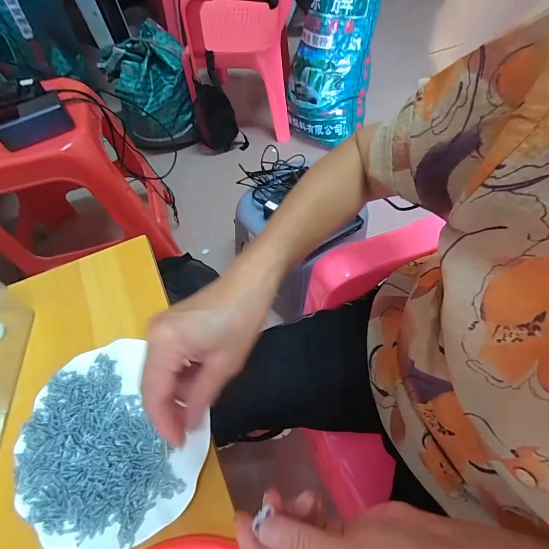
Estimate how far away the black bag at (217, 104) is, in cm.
113.0
